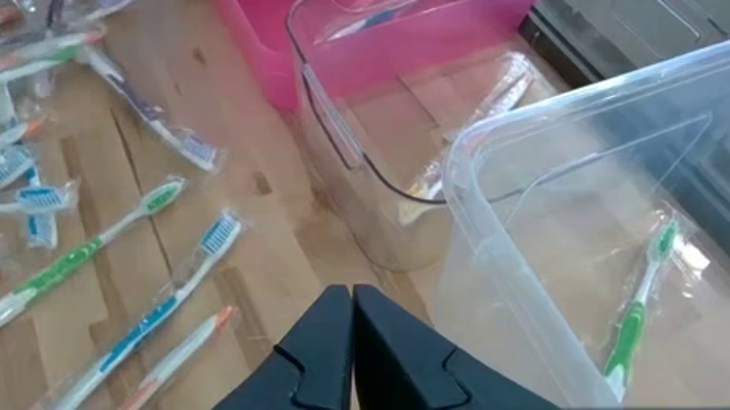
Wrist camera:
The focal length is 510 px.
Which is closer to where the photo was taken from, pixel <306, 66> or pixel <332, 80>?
Pixel <306, 66>.

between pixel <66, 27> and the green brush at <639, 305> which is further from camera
Pixel <66, 27>.

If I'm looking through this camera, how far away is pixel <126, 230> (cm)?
About 33.6 cm.

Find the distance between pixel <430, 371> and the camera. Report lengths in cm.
About 6.9 cm.

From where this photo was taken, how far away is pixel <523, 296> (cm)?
About 19.3 cm.

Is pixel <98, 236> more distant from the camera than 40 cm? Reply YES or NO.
NO.

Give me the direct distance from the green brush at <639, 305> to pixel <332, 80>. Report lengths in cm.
About 26.5 cm.

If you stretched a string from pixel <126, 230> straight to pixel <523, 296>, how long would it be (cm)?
About 26.5 cm.

